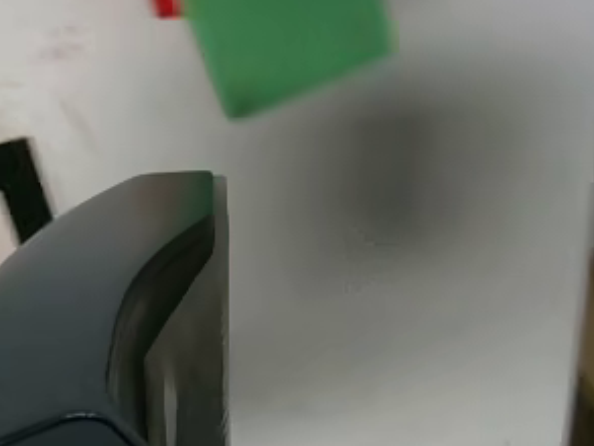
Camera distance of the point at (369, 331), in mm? 373 mm
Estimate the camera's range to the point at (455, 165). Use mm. 340 mm
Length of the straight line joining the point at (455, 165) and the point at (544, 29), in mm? 61 mm
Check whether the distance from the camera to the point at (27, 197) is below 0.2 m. no
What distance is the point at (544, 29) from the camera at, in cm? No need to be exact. 32 cm
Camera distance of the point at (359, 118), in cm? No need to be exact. 32 cm
